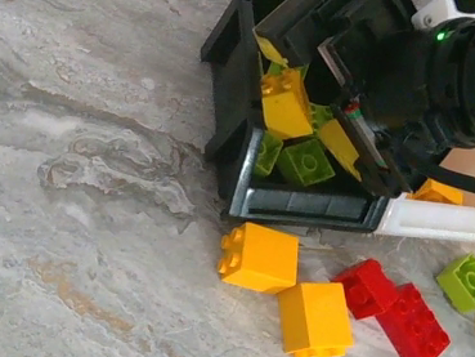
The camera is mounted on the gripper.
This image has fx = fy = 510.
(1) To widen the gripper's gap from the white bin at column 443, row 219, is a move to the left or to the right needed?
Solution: left
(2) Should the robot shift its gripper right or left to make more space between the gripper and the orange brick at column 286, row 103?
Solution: left
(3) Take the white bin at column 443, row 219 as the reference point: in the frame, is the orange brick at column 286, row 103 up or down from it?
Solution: up
